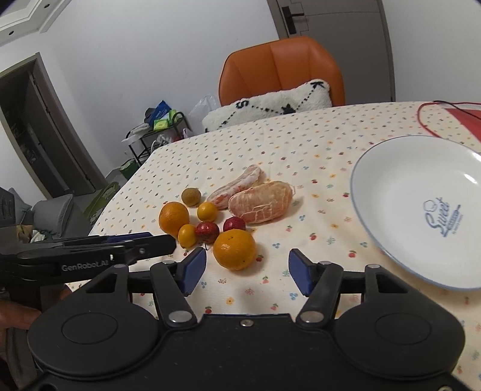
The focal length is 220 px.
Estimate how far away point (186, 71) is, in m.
1.660
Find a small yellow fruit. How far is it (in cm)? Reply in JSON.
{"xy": [206, 210], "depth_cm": 26.3}
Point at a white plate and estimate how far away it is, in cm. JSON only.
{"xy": [416, 190], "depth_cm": 19.8}
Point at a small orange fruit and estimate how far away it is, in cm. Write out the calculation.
Position in the image: (234, 247)
Edge pixels: (214, 257), (255, 242)
Apparent span = √((255 − 214)² + (257 − 242)²) = 44 px
Real span ≈ 4.0 cm
Distance = focal length × real span / apparent span = 220 × 4.0 / 44 = 20.0 cm
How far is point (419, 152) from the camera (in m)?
0.211
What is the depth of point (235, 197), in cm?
24.6
